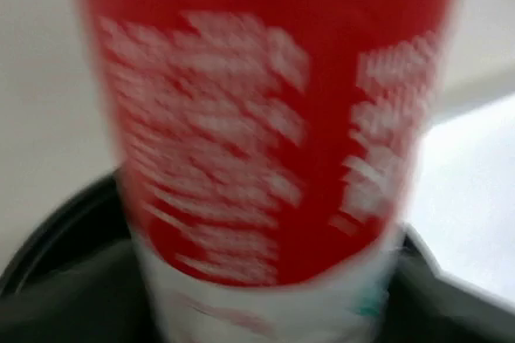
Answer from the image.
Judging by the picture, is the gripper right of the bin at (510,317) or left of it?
left
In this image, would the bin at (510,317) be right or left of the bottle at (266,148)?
right
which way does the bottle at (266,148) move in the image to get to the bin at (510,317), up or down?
down
